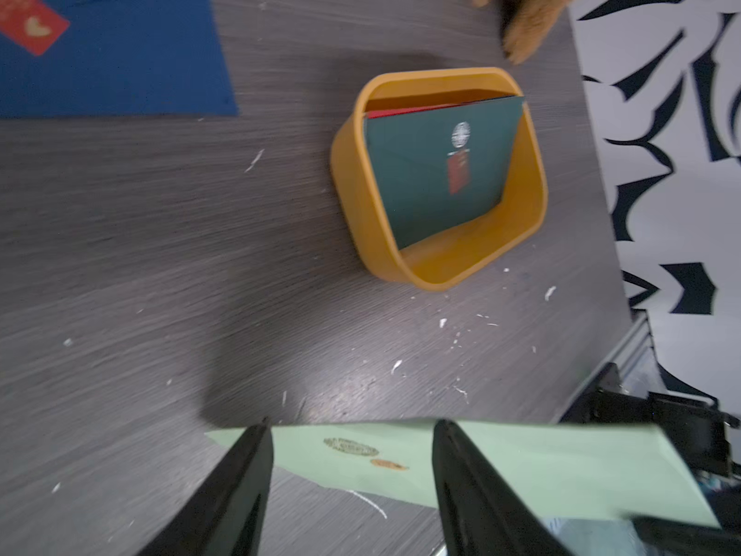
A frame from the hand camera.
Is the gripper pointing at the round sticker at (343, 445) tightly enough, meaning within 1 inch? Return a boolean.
False

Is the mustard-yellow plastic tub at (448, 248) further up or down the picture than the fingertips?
Up

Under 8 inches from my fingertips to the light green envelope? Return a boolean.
True

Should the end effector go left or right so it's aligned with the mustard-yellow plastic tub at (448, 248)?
right

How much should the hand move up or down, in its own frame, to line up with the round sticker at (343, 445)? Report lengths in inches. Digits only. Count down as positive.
1.7

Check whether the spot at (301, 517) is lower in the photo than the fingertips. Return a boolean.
True

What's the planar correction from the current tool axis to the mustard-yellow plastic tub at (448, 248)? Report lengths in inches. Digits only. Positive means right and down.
4.3, 1.7

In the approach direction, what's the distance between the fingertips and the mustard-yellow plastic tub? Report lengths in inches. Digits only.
9.5

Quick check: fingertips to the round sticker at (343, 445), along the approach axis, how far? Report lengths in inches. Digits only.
1.2

